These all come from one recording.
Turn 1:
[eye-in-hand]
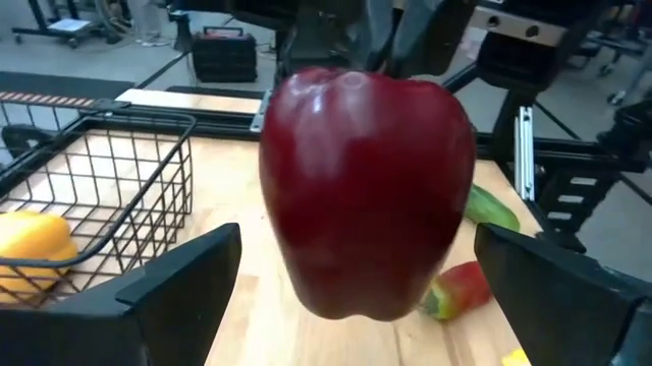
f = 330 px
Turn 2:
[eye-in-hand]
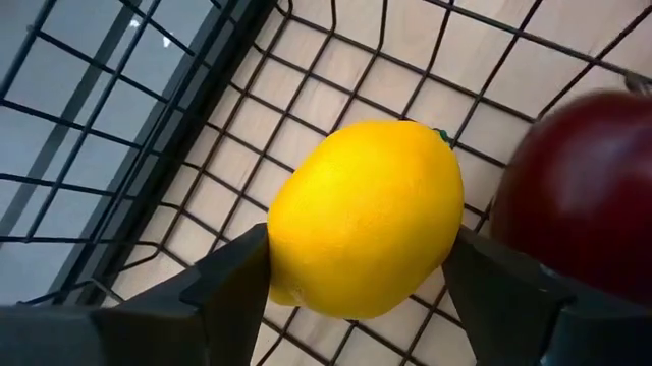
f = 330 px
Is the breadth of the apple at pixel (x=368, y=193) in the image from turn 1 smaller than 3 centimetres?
No
